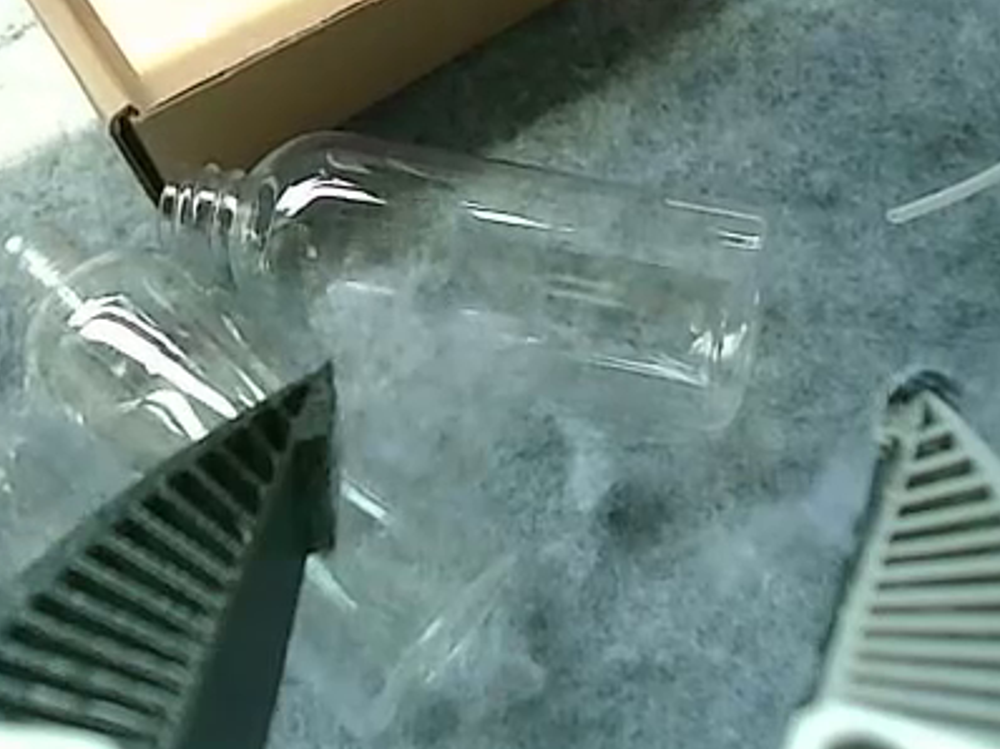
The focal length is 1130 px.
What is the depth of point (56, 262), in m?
0.24
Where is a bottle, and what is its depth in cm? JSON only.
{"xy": [609, 290], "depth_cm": 22.8}
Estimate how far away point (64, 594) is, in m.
0.10
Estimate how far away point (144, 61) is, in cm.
26.1
